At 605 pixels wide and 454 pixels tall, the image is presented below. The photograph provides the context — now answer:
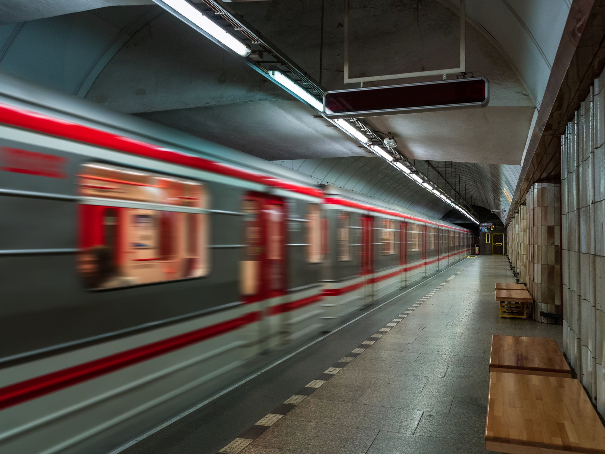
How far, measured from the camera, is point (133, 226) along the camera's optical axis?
3756 millimetres

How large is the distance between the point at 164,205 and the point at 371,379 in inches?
138

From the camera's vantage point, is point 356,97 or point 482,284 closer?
point 356,97

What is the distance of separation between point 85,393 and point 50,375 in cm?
38

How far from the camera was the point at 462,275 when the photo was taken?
76.6 feet

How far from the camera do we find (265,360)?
661 centimetres

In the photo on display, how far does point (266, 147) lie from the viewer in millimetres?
13274

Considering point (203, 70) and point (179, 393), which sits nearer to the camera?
point (179, 393)

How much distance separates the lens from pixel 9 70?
884 centimetres

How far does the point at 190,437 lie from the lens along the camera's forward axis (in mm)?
4307

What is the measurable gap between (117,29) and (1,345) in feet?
28.8

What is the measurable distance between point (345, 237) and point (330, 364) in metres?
3.25

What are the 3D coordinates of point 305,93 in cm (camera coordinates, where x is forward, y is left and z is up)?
(691, -4, 186)

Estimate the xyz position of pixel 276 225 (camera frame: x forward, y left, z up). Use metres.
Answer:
(6.48, 0.34, 0.03)

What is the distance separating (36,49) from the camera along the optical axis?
29.6 ft

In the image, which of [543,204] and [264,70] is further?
[543,204]

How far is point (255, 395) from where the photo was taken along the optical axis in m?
5.42

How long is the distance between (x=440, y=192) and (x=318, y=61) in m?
15.0

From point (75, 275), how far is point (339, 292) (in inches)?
253

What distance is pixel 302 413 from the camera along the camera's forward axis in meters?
4.94

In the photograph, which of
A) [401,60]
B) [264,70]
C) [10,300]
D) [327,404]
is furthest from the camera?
[401,60]

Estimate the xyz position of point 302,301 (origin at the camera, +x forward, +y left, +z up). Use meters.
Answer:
(7.33, 0.00, -1.10)

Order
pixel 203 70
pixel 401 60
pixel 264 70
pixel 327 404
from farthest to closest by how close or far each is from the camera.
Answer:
pixel 203 70 → pixel 401 60 → pixel 264 70 → pixel 327 404
